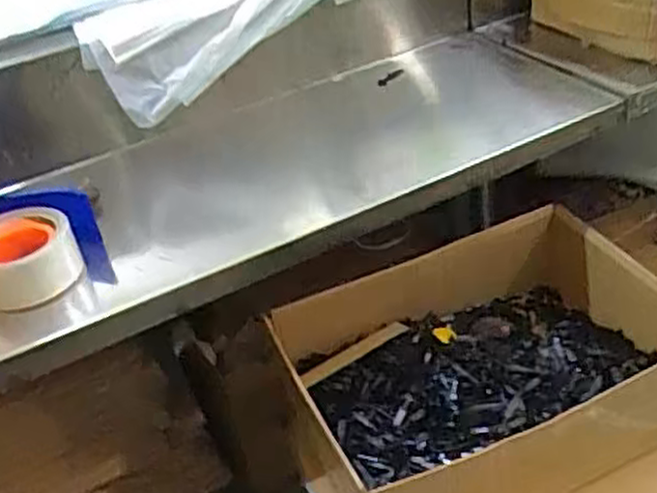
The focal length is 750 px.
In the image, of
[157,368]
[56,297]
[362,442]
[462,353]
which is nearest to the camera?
[56,297]

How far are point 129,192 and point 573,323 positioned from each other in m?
0.636

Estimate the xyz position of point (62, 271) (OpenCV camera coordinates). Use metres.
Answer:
(-0.240, 0.022, 0.689)

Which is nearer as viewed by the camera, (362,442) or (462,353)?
(362,442)

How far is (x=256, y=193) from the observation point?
3.248ft

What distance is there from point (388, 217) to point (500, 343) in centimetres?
20.7

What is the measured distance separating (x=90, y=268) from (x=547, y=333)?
1.767 feet

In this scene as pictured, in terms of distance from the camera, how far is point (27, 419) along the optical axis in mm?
955

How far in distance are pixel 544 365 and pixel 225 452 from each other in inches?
19.37

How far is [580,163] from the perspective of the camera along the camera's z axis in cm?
140.3

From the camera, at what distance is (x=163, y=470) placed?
3.495 ft

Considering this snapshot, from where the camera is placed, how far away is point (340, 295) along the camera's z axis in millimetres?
863

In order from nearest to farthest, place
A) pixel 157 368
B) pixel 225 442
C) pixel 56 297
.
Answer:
1. pixel 56 297
2. pixel 157 368
3. pixel 225 442

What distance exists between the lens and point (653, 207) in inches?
61.04

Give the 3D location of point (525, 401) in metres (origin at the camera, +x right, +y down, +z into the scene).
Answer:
(0.214, 0.169, 0.811)

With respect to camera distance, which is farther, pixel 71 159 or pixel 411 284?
pixel 71 159

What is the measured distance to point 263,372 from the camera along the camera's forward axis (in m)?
1.258

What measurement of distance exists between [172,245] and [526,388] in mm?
544

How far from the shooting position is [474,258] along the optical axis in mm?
932

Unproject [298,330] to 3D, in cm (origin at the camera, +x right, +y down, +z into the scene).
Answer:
(-3.6, 10.0, 89.7)

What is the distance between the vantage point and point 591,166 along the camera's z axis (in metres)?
1.420

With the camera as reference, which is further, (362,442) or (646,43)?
(646,43)

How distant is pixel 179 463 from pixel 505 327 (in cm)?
49.7
